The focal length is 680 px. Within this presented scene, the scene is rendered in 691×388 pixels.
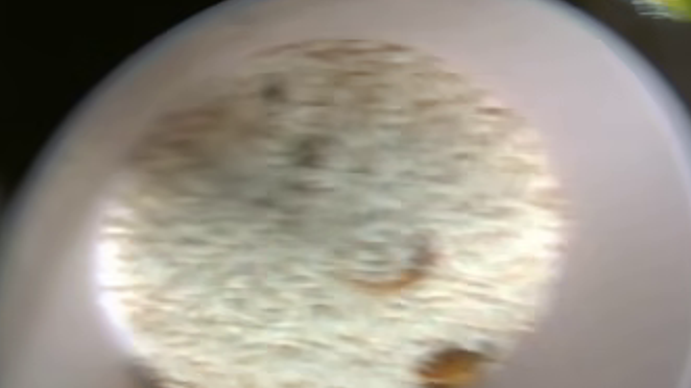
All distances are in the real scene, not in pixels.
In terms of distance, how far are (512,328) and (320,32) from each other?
0.260ft

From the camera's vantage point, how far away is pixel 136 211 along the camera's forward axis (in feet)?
0.444

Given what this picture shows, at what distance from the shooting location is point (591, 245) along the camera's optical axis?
0.153 m

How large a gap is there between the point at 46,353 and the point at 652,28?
0.146m

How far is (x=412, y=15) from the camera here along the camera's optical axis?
13.6 centimetres

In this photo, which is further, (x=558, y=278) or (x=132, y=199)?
(x=558, y=278)

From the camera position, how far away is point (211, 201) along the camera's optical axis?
13.9cm

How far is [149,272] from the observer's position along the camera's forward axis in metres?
0.139

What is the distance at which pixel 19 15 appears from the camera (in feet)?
0.402

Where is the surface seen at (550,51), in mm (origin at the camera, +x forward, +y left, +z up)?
(139, -40, 28)

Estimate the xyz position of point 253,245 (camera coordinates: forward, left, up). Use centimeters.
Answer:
(14.3, 2.0, -1.1)

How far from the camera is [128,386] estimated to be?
0.139m

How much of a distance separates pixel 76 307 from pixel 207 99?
51 millimetres

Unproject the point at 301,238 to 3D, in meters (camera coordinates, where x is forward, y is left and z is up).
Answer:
(0.145, 0.010, -0.010)

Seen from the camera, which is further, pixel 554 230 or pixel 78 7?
pixel 554 230

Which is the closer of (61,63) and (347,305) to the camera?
(61,63)

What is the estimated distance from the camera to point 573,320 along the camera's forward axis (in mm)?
155

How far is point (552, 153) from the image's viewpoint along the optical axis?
0.488 feet

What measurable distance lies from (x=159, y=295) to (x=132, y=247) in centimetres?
1.2

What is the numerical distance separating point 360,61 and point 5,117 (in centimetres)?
7.1
